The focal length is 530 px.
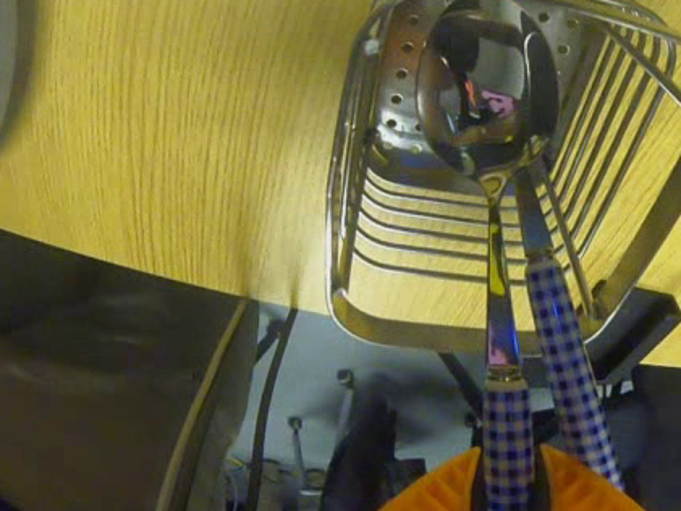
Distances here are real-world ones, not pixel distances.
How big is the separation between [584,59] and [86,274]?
0.433 m

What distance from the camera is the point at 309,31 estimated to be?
0.179 meters

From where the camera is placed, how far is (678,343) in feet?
0.935

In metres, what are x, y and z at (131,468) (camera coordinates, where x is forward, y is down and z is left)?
(0.330, 0.166, 0.161)

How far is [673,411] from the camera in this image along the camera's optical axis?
0.712 metres

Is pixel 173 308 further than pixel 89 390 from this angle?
Yes

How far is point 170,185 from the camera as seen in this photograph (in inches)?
9.39

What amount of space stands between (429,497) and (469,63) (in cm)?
14.6

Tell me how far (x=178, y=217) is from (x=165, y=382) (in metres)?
0.204

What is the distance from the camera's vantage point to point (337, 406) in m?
1.396

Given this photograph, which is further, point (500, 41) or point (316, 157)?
point (316, 157)

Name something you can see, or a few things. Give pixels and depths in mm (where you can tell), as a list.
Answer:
- fork (568, 356)
- checked spoon handle (507, 485): 109 mm
- wire cutlery holder (374, 178)

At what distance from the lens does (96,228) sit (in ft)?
0.868

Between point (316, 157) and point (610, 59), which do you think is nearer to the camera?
point (610, 59)

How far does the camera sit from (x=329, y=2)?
170 millimetres

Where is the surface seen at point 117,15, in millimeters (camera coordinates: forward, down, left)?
(182, -105, 100)

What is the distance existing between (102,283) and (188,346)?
0.341 ft

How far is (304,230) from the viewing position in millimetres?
248
